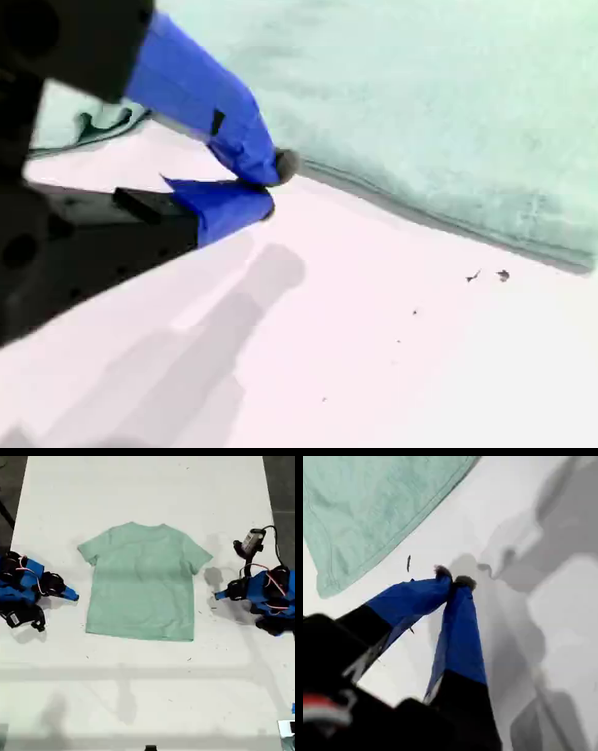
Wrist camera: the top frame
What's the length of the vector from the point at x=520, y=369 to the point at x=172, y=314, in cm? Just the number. 11.6
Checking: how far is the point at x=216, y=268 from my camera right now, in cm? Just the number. 17.3
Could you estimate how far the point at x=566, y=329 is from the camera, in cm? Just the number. 11.5
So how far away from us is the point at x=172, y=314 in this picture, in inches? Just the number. 6.6
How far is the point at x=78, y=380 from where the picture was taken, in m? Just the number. 0.161
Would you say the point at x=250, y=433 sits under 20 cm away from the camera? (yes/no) Yes.
